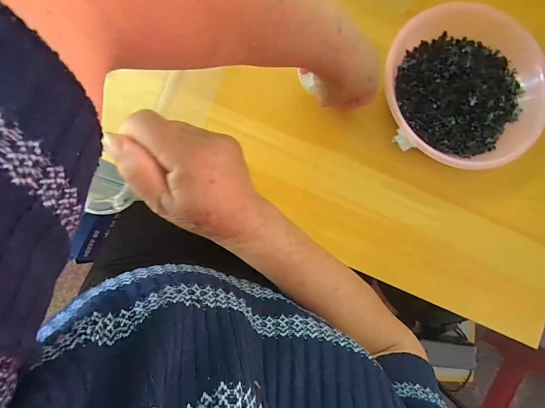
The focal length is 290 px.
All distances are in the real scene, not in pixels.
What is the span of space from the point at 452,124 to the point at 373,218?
14.2 cm

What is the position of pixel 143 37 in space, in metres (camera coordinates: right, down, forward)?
(-0.049, -0.064, 0.115)

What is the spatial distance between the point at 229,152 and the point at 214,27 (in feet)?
0.262

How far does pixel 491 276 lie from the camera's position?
0.347 metres

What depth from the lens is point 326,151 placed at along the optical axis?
0.345 metres

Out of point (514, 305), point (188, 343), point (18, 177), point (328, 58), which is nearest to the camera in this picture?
point (18, 177)

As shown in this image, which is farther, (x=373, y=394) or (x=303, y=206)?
(x=303, y=206)

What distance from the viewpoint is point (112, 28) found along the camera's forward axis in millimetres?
102

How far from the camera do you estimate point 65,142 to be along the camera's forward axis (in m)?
0.085

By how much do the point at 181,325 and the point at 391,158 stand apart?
0.964 feet

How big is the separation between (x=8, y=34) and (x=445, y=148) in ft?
1.175

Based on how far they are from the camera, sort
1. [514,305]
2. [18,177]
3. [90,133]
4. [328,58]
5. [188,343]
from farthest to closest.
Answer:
[514,305] > [328,58] > [188,343] > [90,133] > [18,177]

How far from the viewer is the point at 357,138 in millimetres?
344

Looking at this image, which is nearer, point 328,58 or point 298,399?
point 298,399

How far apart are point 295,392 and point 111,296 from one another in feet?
0.383

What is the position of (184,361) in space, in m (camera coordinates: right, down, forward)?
(-0.042, 0.076, 0.140)

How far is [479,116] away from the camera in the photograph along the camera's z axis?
0.332m

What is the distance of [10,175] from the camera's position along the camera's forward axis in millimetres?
70

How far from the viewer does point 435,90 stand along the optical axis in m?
0.334

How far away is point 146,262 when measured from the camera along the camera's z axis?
1.549 feet

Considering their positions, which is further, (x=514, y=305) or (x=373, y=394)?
(x=514, y=305)

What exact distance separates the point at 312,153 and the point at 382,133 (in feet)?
0.286

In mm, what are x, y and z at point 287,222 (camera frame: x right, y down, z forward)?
(12, 15, 231)
